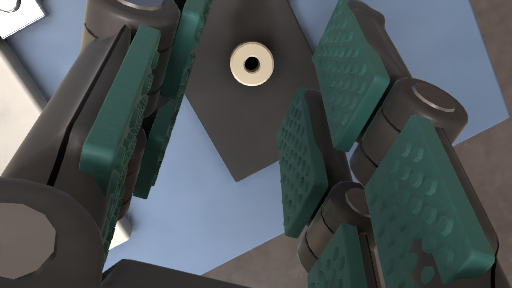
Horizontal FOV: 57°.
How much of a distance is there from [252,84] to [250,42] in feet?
0.059

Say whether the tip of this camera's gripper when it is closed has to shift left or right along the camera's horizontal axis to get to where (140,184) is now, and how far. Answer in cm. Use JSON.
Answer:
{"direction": "left", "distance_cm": 2.7}

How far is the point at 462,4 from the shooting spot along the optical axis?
0.711 ft

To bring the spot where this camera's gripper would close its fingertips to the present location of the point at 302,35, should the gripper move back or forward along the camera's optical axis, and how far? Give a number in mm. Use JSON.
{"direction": "forward", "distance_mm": 83}

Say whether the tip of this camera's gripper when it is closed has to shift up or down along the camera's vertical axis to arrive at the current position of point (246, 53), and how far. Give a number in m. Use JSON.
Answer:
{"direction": "up", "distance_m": 0.023}

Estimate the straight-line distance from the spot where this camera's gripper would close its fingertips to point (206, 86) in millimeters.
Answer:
89

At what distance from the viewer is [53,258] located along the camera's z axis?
0.126ft

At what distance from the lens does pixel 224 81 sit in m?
0.214

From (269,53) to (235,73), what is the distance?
0.056 feet

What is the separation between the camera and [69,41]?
20.6 centimetres

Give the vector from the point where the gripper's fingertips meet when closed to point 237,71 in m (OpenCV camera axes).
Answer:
(-0.007, -0.015, 0.077)

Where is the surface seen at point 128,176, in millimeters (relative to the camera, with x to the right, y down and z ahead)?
(-27, 7, 101)

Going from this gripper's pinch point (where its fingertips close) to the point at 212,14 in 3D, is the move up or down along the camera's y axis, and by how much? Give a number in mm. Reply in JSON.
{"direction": "up", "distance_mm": 40}

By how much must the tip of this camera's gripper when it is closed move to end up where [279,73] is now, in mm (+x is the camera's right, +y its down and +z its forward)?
(12, -16, 87)

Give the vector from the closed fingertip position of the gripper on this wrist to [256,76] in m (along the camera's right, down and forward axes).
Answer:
(0.001, -0.013, 0.079)

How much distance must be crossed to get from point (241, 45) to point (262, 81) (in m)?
0.018

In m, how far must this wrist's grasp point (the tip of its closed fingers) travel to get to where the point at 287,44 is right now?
0.090

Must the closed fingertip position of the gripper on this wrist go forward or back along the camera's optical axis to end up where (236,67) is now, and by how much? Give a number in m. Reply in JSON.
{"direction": "forward", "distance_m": 0.077}

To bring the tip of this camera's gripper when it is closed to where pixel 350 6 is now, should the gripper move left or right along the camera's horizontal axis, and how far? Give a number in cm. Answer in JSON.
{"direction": "right", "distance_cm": 2.6}

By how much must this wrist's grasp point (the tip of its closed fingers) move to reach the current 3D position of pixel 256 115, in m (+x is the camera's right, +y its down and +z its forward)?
(0.001, 0.003, 0.092)
